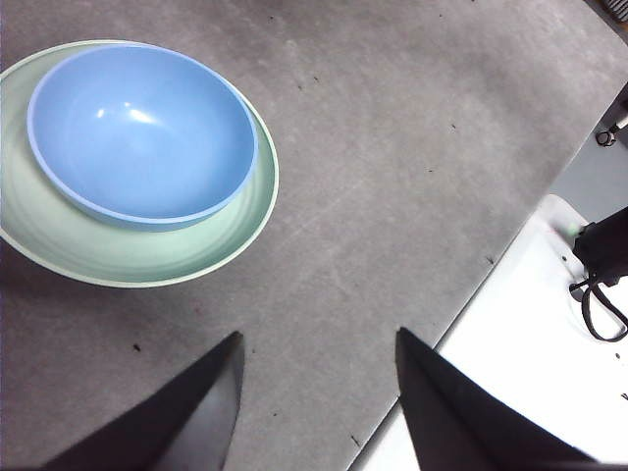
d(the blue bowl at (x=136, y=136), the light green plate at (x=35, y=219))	93 mm
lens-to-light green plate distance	287 mm
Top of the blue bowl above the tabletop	48 mm
